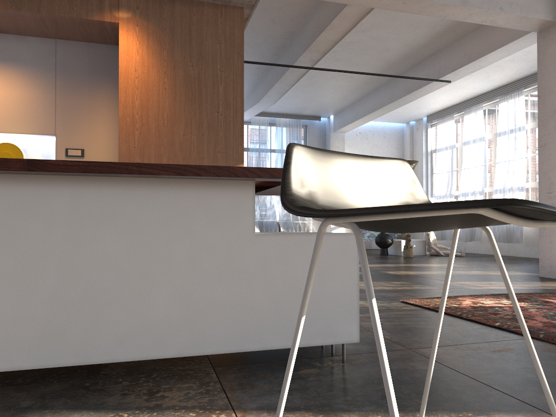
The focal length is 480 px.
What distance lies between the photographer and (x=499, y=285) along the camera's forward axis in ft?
18.4

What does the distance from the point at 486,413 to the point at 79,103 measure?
426 centimetres

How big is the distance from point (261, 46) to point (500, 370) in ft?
25.1

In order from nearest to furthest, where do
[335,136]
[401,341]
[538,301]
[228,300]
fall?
1. [228,300]
2. [401,341]
3. [538,301]
4. [335,136]

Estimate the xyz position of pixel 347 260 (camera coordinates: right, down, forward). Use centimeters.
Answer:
(25, 21, 241)

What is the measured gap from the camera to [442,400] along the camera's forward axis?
75.0 inches

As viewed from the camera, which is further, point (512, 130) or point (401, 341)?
point (512, 130)

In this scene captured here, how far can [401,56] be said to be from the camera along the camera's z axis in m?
9.26

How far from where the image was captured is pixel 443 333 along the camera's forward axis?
3105 millimetres

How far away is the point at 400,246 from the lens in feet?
37.7

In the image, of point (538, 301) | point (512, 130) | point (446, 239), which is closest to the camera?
point (538, 301)

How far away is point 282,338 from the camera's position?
7.56 ft

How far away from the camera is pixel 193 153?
4259 mm

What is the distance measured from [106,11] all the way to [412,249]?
837cm

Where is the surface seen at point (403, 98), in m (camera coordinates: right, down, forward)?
(2.28, -2.61, 10.41)

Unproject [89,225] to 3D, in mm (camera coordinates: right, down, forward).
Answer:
(-892, 26, 2057)

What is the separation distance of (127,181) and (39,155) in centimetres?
307

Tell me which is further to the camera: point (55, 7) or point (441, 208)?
point (55, 7)

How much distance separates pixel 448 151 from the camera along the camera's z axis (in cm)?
1338

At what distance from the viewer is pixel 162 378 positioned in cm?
219

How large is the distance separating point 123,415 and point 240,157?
292 centimetres

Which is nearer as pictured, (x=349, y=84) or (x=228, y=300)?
(x=228, y=300)

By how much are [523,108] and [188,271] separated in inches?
414
